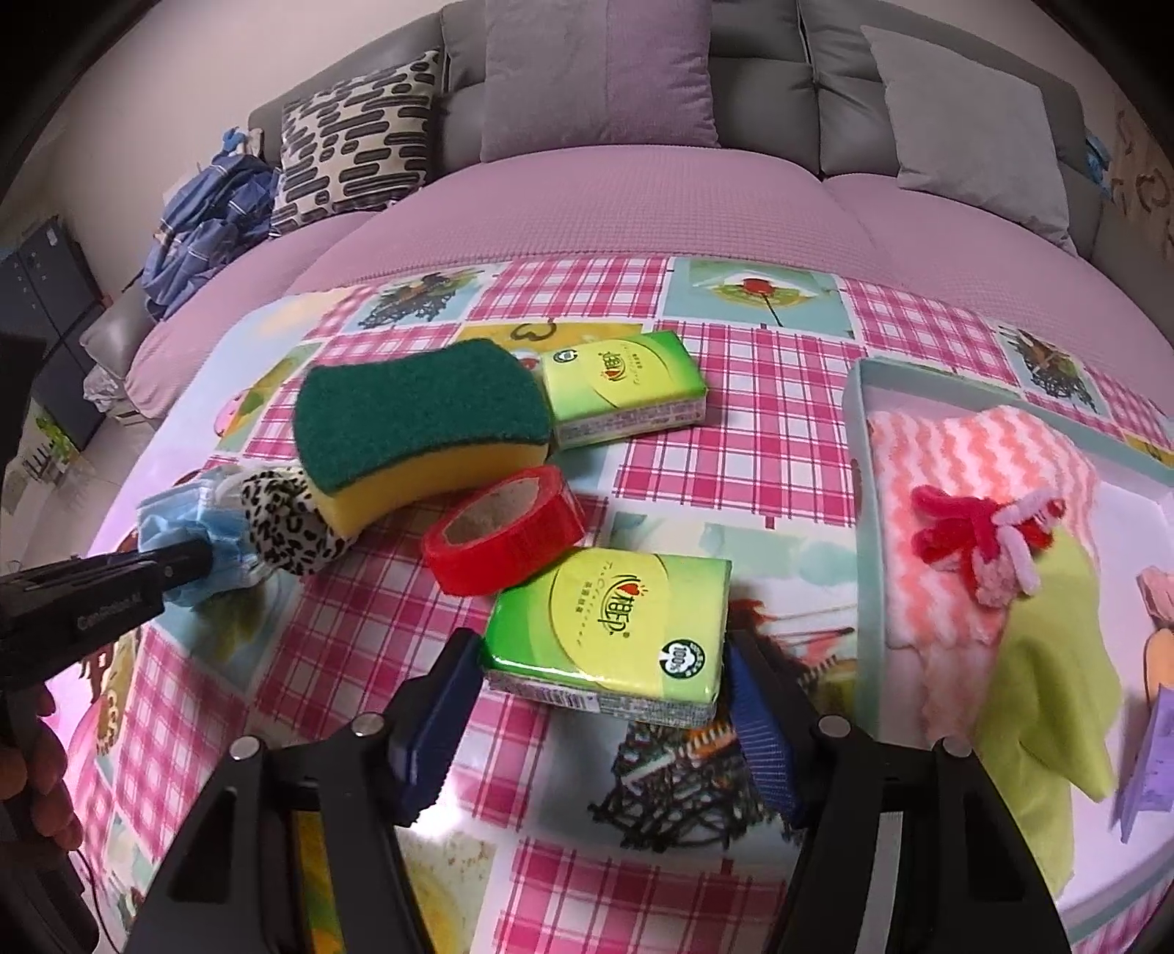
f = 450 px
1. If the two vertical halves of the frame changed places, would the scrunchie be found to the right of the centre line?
yes
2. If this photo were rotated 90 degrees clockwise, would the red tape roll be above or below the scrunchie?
below
